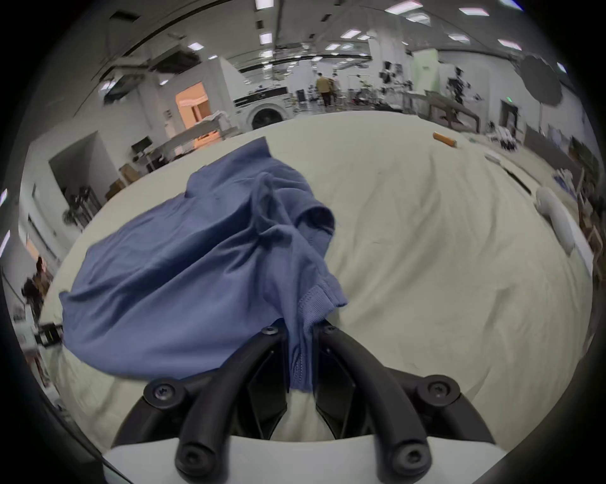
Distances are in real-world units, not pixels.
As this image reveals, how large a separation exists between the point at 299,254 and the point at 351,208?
7.3cm

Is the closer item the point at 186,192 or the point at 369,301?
the point at 369,301

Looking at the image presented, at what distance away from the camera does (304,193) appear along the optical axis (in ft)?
0.811

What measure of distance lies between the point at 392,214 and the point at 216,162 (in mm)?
325

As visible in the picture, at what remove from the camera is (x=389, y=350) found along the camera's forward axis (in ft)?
0.287

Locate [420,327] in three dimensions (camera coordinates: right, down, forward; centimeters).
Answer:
(7.6, 5.5, 9.2)

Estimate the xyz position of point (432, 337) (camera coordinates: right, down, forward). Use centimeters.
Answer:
(8.2, 6.1, 8.5)

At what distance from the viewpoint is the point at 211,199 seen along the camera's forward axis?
0.246 metres

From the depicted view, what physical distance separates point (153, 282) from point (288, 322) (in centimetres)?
22.3

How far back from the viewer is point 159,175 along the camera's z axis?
60.4cm

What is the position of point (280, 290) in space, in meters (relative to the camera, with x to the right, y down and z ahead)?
(-0.022, 0.047, 0.169)

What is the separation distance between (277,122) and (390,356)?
217.9 cm

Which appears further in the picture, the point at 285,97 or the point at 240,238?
the point at 285,97

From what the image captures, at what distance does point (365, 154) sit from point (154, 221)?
405mm

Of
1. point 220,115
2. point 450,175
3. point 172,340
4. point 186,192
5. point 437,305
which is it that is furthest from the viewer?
point 220,115

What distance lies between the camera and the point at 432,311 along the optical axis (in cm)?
9.6

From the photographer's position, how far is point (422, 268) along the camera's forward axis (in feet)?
0.393

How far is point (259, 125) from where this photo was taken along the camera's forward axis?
166.9 centimetres

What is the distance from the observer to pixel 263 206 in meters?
0.237

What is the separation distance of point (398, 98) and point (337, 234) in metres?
5.359

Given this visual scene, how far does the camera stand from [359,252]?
14.3 cm

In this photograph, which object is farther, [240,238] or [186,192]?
[186,192]

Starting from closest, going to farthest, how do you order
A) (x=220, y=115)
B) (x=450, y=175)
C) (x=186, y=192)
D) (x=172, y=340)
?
1. (x=172, y=340)
2. (x=450, y=175)
3. (x=186, y=192)
4. (x=220, y=115)
